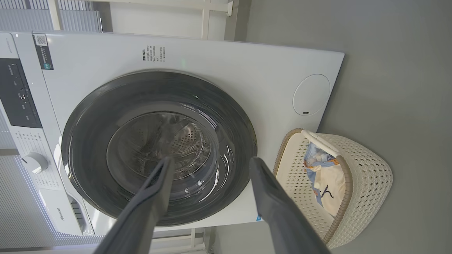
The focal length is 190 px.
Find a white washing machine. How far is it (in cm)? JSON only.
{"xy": [118, 100], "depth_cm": 36.8}
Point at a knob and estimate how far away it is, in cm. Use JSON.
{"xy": [34, 162], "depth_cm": 44.5}
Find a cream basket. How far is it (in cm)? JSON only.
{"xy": [366, 169], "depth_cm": 34.3}
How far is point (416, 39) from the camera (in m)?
0.303
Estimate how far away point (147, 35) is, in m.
0.368
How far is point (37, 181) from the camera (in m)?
0.486
